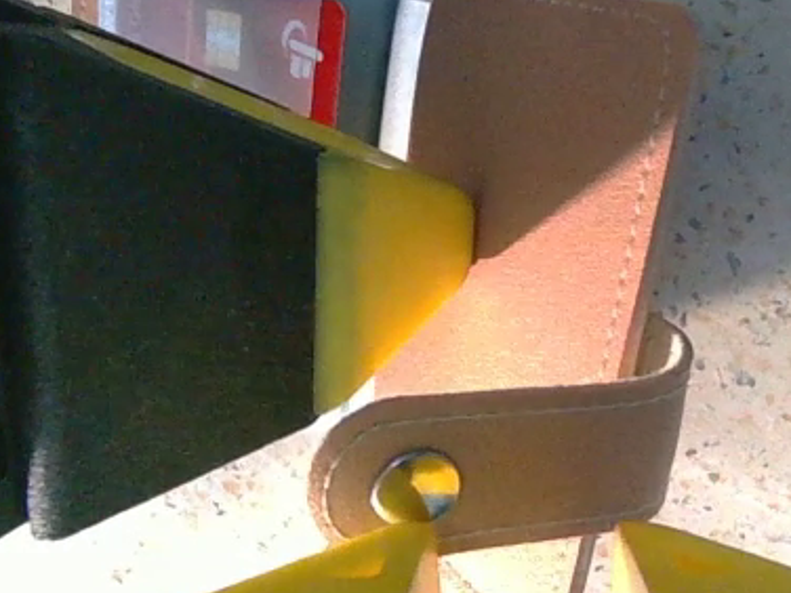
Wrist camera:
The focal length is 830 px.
To line up sideways with the red credit card at (272, 41), should the gripper move to the left or to the right? Answer: left
Straight-line check: does the brown card holder at (577, 396) lie more than 50 mm from the fingertips? Answer: No.
To drag the red credit card at (272, 41) across to the brown card holder at (577, 396), does it go up or down in the image? Answer: down
Would getting the brown card holder at (577, 396) to the red credit card at (272, 41) involve moving it closer to the camera or farther from the camera? Answer: farther
